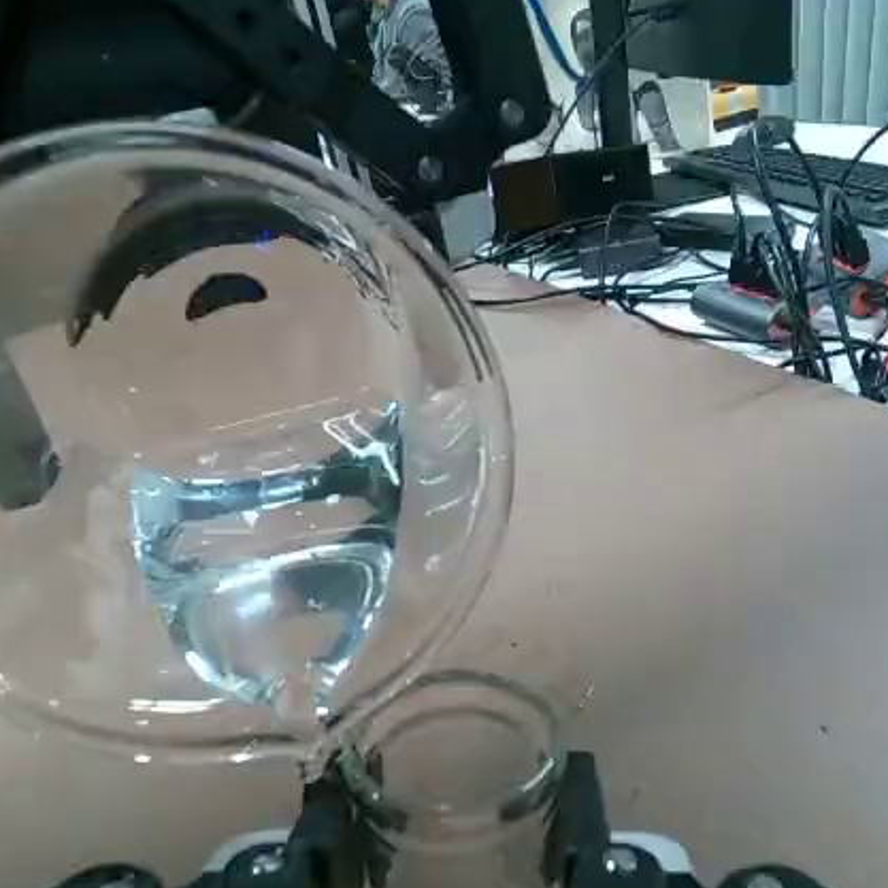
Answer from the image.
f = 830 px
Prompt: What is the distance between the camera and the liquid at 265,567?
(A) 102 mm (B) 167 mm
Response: B

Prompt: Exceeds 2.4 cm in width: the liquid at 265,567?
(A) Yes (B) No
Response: A

